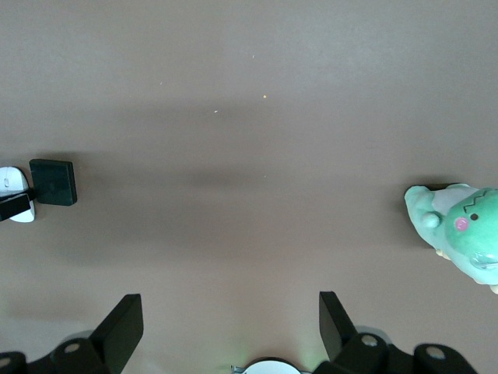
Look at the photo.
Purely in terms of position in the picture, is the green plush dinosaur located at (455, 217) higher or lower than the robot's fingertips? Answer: higher
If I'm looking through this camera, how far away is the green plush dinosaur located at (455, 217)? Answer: about 38.6 cm
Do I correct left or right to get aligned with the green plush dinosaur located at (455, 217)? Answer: right
